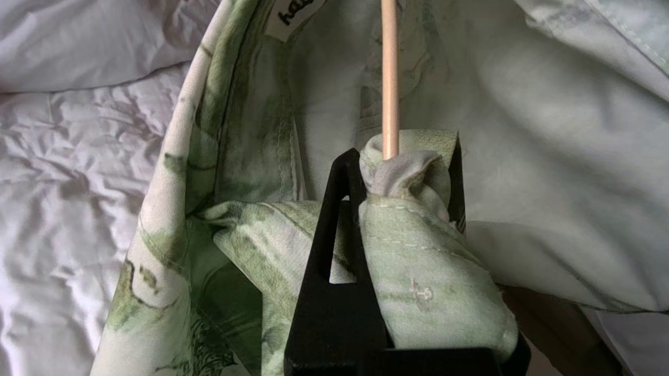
Question: Give me the depth of the surface at (93, 12). I need it in m. Number only.
Answer: 0.713

Question: Would you say the surface at (97, 279) or the surface at (68, 103) is farther from the camera?
Answer: surface at (68, 103)

Question: Estimate how far from the lens the surface at (20, 265) is. I need it in m. Number only.
Answer: 0.457

